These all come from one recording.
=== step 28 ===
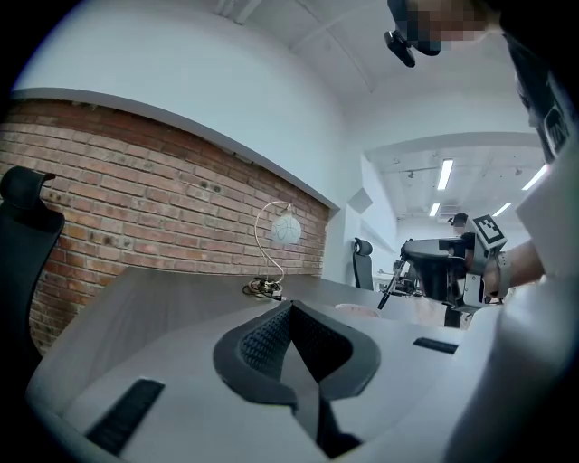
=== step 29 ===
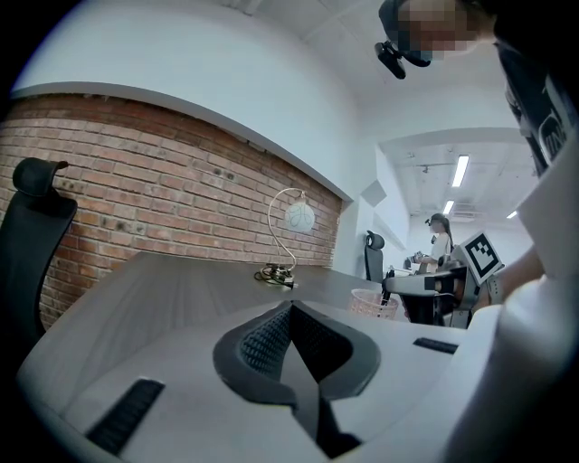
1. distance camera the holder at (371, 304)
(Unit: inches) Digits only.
7.2
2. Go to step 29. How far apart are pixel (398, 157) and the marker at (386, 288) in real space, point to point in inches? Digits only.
136.4
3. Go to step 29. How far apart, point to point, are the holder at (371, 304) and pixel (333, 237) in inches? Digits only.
44.6
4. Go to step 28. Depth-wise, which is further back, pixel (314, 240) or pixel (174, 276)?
pixel (314, 240)
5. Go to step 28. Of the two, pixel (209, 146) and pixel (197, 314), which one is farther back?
pixel (209, 146)
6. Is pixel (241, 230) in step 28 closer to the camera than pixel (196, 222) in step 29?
no
